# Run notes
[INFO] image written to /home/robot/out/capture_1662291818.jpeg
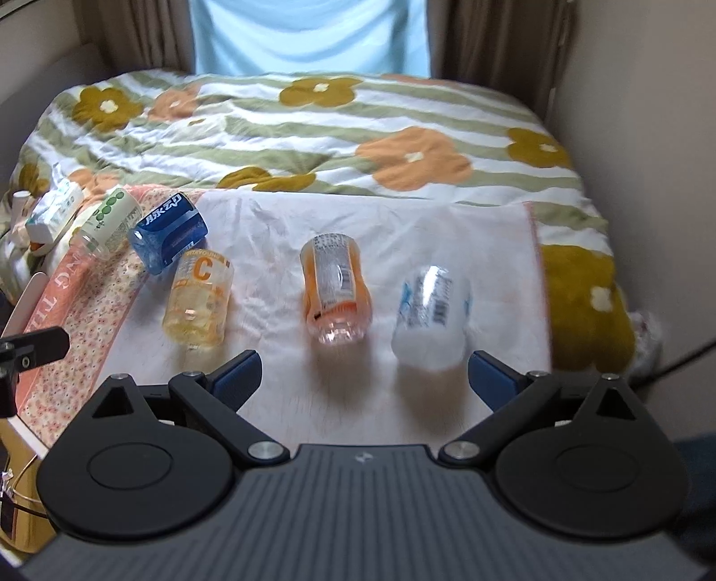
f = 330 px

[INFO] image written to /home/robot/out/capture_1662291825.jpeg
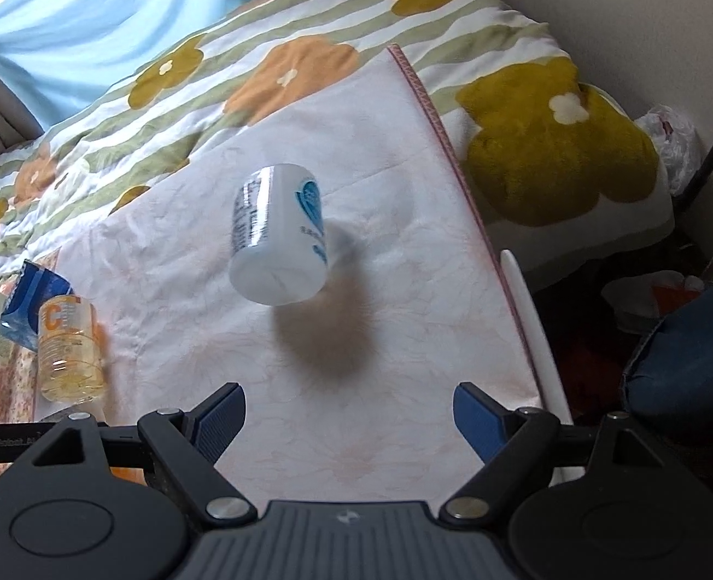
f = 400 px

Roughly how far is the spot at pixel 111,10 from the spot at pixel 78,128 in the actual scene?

approximately 53.6 centimeters

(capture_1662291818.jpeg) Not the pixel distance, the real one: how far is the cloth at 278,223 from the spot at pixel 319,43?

approximately 128.7 centimeters

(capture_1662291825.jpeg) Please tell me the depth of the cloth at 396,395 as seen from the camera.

approximately 21.7 centimeters

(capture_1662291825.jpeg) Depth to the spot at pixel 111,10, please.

approximately 100.7 centimeters

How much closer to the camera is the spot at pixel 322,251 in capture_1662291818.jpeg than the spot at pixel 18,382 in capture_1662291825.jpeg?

4.8 centimeters

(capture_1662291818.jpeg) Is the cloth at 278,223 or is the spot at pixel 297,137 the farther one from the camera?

the spot at pixel 297,137

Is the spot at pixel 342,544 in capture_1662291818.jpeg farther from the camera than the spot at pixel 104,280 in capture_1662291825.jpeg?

nope

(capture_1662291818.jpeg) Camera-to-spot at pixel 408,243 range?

approximately 36.8 centimeters

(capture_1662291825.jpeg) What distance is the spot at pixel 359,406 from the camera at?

approximately 22.1 centimeters

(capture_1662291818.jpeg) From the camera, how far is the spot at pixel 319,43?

approximately 122.2 centimeters

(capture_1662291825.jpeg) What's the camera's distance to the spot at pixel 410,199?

approximately 26.7 centimeters

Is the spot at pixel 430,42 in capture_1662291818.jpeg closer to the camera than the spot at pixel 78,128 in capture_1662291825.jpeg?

nope

